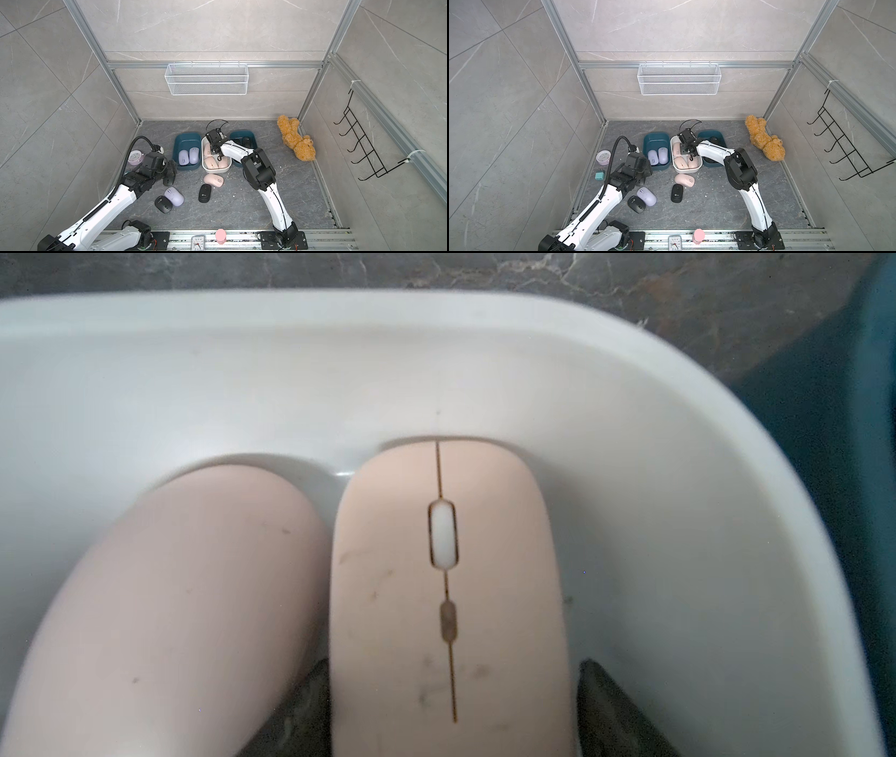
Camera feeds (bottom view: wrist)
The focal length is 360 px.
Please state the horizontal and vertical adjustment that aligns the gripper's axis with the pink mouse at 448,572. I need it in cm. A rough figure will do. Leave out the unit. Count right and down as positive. [0, -3]
